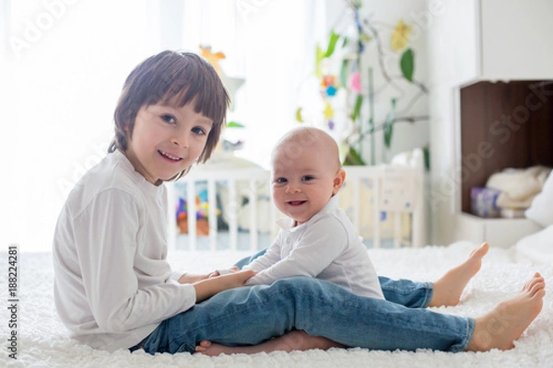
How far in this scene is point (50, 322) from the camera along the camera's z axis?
1091 millimetres

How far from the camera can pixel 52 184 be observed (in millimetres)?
2414

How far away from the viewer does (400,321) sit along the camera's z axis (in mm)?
937

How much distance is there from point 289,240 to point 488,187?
1508 mm

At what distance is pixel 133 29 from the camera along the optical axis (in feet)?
8.17

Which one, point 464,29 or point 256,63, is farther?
point 256,63

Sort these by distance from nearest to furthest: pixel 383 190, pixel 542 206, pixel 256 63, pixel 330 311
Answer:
pixel 330 311, pixel 542 206, pixel 383 190, pixel 256 63

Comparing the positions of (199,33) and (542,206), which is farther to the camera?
(199,33)

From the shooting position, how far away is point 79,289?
95cm

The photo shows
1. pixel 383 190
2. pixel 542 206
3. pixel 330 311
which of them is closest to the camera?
pixel 330 311

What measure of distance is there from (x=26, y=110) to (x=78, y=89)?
0.77 feet

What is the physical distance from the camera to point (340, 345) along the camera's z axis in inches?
38.3

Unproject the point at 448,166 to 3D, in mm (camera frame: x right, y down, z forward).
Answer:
(793, -79, 2496)

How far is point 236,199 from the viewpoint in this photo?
2535 millimetres

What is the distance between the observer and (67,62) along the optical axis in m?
2.36

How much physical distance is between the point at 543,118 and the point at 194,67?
6.59 feet

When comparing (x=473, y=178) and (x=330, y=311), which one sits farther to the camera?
(x=473, y=178)

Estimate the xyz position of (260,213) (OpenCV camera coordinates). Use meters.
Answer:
(-0.08, 0.14, 2.56)

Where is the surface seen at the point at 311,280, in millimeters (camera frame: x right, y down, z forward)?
(60, 169, 947)

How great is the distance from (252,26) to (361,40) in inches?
22.7

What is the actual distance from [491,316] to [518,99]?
172 cm

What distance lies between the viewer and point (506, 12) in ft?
6.97

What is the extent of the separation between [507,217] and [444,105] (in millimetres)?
636
